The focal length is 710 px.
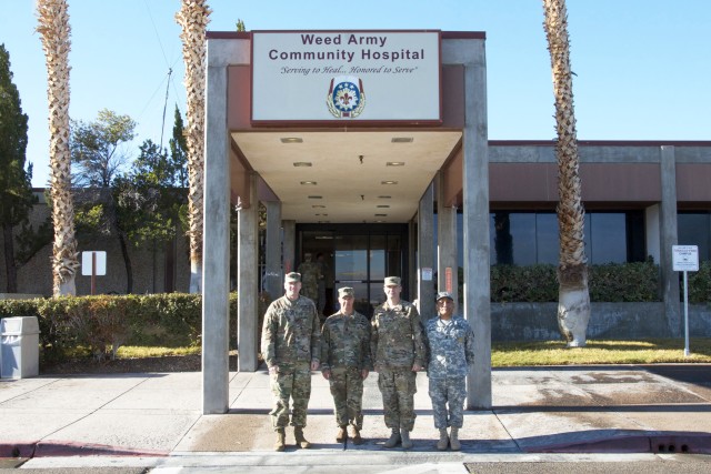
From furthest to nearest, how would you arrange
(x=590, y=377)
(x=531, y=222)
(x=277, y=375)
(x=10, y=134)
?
1. (x=10, y=134)
2. (x=531, y=222)
3. (x=590, y=377)
4. (x=277, y=375)

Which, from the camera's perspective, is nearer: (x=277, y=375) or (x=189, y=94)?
(x=277, y=375)

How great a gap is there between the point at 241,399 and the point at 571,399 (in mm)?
4949

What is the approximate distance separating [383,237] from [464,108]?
1349 centimetres

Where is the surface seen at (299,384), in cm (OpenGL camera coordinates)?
(-63, -165, -796)

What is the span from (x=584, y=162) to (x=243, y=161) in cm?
1054

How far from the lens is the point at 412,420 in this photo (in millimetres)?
7941

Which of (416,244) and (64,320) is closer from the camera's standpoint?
(64,320)

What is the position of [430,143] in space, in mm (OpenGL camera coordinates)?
(1191, 1482, -11312)

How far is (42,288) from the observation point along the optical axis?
2627 cm

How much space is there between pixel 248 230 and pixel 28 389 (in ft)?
15.8

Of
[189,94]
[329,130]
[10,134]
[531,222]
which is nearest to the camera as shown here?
[329,130]

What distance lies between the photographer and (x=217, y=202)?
9.98 m

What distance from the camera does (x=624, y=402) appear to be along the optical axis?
10.3 metres

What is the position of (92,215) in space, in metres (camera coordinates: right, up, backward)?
(-9.01, 0.72, -24.42)

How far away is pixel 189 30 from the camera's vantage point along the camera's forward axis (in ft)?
57.6

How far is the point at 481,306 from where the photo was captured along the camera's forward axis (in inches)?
393

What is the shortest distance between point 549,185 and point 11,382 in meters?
13.7

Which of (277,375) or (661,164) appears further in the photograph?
(661,164)

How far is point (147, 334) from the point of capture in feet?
47.0

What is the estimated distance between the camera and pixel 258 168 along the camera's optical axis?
13.4m

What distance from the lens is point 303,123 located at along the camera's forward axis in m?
10.0

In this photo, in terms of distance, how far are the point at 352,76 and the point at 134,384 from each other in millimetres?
6456
